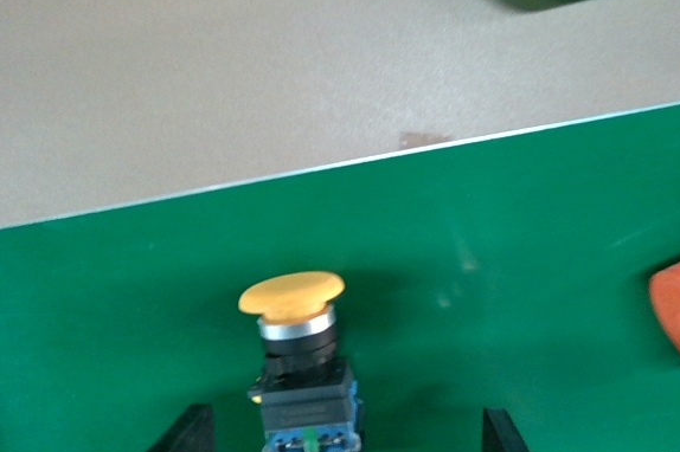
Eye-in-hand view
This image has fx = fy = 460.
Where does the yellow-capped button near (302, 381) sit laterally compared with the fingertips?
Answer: Left: 18 millimetres.
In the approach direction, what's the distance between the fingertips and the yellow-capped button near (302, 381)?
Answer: 6 millimetres.
